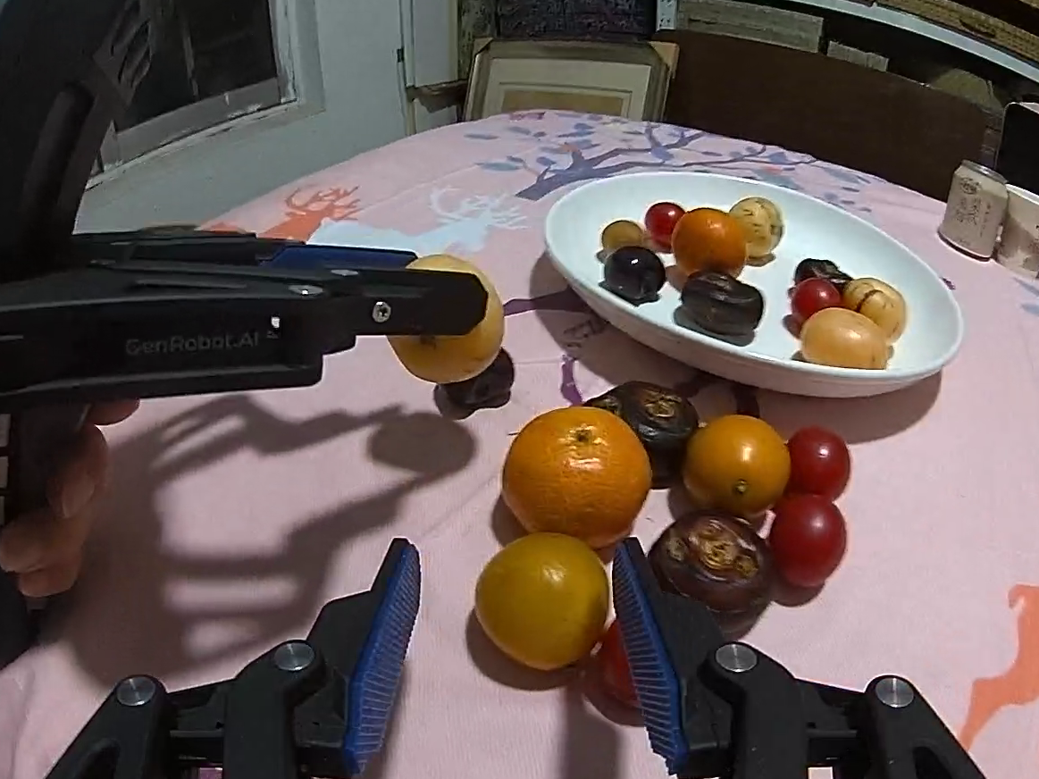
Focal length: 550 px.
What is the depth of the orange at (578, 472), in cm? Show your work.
Actual size ≈ 4.4 cm
Edge pixels: (507, 455), (648, 490)
Size in the image = √((648 − 507)² + (490 − 455)²) = 145 px
Depth = focal length × actual size / size in the image = 550 × 4.4 / 145 = 16.7 cm
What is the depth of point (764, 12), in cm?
102.2
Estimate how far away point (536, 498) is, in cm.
16.1
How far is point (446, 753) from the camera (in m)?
0.126
